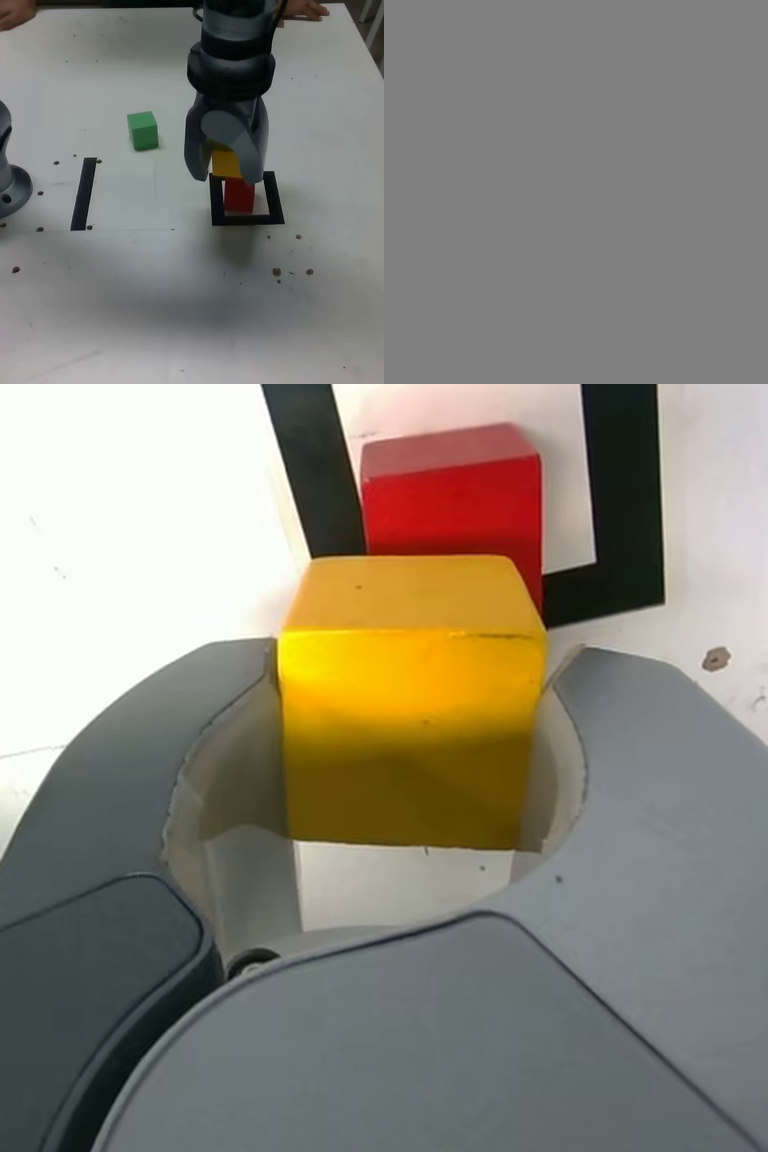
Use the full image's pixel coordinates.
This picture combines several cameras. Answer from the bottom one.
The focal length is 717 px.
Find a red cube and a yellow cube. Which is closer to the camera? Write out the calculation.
Red cube: pixel (454, 504), depth ~ 16.3 cm
Yellow cube: pixel (414, 697), depth ~ 10.4 cm
Depths: 10.4 < 16.3
Closer: yellow cube
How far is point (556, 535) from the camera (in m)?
0.203
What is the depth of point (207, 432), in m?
0.197
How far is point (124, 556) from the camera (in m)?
0.218
